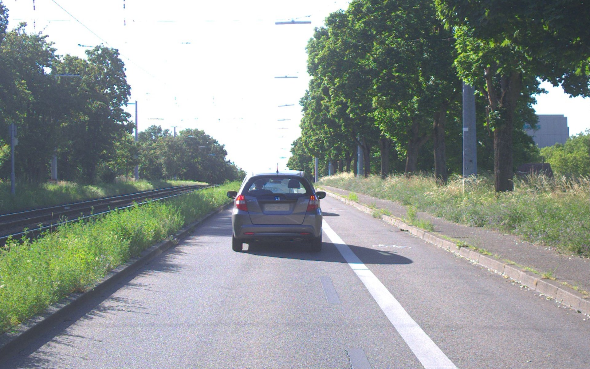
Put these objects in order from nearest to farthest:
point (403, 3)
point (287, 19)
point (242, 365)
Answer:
point (242, 365)
point (403, 3)
point (287, 19)

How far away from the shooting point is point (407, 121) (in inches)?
2174

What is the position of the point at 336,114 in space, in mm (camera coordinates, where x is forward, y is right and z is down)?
(76230, 3124, -4739)

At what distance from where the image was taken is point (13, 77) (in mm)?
50982

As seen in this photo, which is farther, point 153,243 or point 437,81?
point 437,81

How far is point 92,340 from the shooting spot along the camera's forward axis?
30.8ft

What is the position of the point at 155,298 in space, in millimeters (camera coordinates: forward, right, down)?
(12579, -1649, 1393)

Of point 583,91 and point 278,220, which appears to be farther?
point 583,91

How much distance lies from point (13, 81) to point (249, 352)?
44.6 metres

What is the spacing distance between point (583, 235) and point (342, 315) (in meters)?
7.77

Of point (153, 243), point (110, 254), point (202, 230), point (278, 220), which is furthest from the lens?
point (202, 230)

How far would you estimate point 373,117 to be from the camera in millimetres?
64060

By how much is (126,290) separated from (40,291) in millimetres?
2985

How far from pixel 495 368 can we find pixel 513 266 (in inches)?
309

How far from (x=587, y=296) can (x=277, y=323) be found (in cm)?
405

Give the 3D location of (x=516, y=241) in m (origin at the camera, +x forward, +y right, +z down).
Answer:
(20.40, 4.34, 1.17)

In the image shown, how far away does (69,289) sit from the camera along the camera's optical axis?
1110cm

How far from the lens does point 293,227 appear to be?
18.4 meters

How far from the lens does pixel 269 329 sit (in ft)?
33.3

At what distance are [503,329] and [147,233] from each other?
7840 millimetres

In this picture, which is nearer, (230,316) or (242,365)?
(242,365)

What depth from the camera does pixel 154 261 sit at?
55.2 ft

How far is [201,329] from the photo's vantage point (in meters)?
10.0
